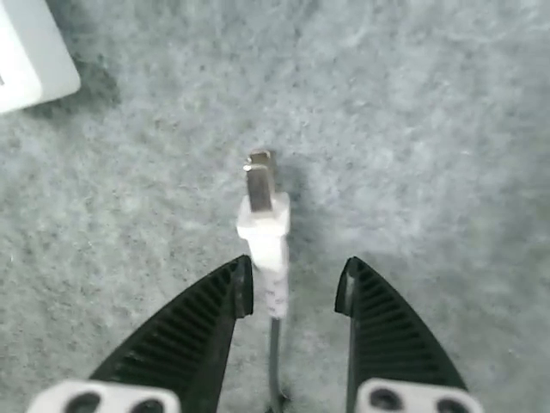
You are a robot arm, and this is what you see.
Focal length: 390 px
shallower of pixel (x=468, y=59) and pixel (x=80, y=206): Pixel (x=468, y=59)
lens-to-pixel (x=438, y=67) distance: 0.099m
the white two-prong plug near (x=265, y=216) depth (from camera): 0.112m
